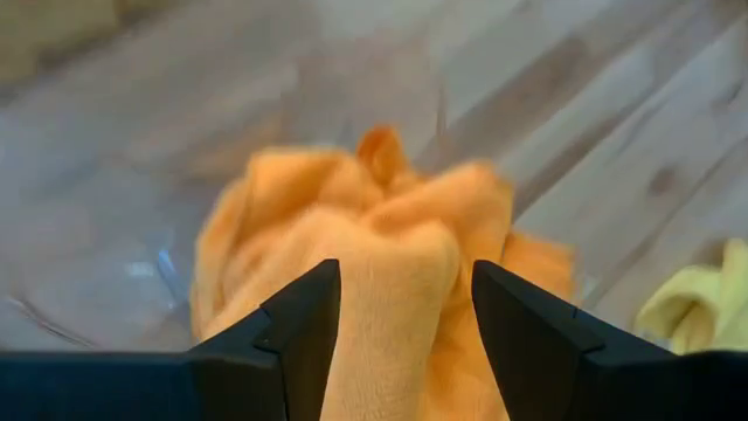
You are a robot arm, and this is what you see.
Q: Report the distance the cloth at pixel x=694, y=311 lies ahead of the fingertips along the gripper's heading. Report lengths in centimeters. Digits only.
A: 15.9
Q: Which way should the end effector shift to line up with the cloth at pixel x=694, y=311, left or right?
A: right
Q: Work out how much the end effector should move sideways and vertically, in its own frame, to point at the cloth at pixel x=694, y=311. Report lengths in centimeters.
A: right: 24.3 / down: 12.0
